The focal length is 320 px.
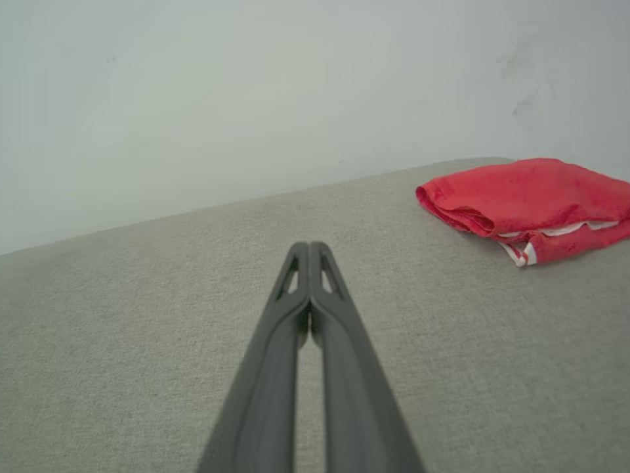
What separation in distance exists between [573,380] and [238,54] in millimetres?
629

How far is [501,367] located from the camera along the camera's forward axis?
0.694ft

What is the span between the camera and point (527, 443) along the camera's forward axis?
178mm

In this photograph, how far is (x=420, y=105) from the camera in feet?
2.07

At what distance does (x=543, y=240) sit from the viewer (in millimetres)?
267

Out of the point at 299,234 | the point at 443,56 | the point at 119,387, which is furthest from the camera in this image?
the point at 443,56

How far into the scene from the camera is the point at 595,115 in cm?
65.5

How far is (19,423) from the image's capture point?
9.11 inches

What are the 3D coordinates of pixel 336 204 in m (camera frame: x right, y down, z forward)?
(0.030, -0.044, 0.446)

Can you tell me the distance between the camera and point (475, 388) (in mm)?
204

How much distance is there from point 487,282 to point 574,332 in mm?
66

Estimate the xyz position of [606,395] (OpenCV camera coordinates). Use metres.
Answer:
(0.173, 0.095, 0.189)

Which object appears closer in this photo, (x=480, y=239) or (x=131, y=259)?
(x=480, y=239)

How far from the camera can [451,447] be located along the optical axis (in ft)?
0.60

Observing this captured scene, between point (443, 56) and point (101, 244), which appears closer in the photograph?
point (101, 244)

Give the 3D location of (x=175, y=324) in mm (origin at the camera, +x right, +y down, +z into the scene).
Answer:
(-126, 79, 287)

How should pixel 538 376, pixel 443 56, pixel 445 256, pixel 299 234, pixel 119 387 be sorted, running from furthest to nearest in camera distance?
pixel 443 56 → pixel 299 234 → pixel 445 256 → pixel 119 387 → pixel 538 376

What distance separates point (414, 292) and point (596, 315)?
0.13 m

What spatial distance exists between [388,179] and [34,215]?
788 millimetres

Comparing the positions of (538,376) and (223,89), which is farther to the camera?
(223,89)

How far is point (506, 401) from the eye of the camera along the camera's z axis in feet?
0.64

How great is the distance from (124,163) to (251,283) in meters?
0.51

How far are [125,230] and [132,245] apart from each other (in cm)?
8.9
